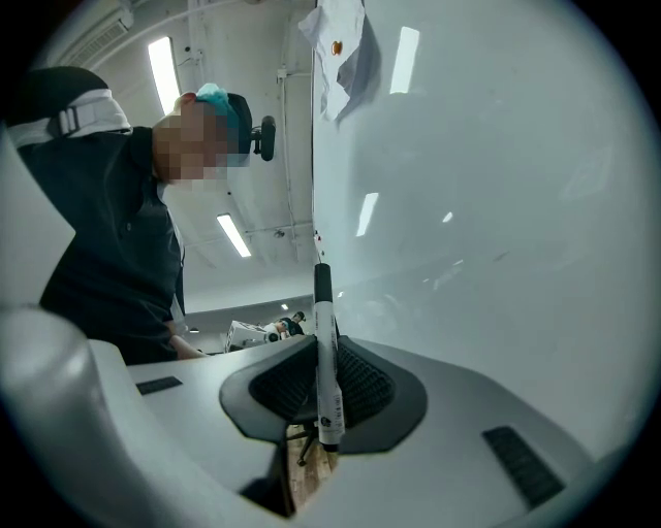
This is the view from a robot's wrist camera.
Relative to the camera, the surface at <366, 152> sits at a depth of 20 centimeters.
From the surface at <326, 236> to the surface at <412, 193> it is 51 centimeters.
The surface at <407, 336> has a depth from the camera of 20 centimeters.
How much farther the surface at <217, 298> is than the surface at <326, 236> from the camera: 274 centimeters.
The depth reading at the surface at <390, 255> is 21 centimeters.
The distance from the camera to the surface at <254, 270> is 379 centimeters.
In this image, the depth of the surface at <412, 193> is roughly 14 centimeters.
